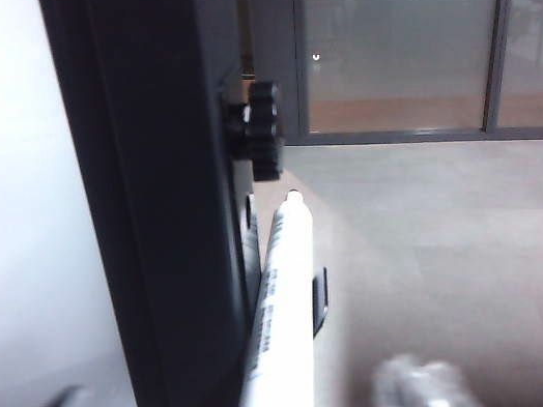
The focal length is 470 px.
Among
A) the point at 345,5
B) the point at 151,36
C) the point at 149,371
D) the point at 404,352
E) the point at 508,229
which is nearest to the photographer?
the point at 151,36

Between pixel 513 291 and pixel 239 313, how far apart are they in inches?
64.69

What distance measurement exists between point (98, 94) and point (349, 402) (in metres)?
1.278

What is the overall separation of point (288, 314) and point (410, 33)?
268.9cm

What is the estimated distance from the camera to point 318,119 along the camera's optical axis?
2.785m

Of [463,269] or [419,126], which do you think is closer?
[463,269]

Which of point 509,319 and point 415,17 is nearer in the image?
point 509,319

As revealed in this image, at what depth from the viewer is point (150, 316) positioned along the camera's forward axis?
0.372 ft

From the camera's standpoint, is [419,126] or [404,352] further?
[419,126]

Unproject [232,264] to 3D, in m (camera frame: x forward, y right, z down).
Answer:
(0.109, -0.009, 0.014)

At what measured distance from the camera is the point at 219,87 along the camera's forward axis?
96mm

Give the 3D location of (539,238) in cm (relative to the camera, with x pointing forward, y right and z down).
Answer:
(178.5, 101.7, 13.4)

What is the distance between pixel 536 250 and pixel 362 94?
4.368 feet

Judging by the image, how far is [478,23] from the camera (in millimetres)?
2461

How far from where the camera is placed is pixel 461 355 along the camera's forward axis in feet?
4.318

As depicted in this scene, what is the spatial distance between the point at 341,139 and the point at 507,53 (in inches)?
38.49

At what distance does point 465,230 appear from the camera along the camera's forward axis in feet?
6.184

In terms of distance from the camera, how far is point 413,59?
8.459ft

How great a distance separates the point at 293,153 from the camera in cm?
279.5

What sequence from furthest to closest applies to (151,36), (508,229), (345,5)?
(345,5) > (508,229) > (151,36)

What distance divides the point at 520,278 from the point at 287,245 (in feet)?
5.507

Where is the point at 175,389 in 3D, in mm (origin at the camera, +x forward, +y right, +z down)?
(121, -25, 48)

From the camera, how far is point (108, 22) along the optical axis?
8.7 centimetres
